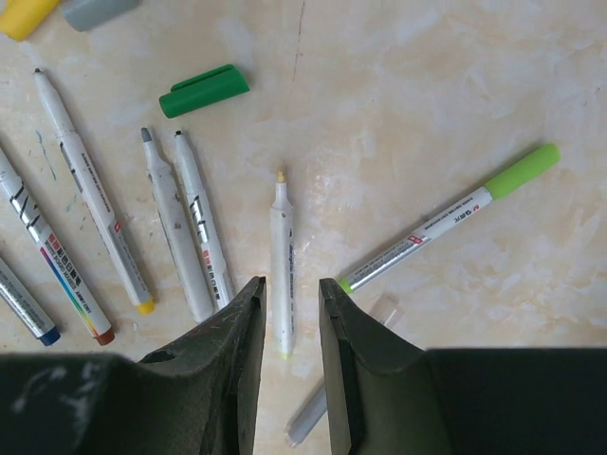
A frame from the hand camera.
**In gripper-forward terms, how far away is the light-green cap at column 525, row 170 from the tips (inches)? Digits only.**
2.9

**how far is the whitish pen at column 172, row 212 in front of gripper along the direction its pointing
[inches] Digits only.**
1.9

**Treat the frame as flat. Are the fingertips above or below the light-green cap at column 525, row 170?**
below

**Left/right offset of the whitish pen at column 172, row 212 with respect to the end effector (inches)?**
2.5 to the left

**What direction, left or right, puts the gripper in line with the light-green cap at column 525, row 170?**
right

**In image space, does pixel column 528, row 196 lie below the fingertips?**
no

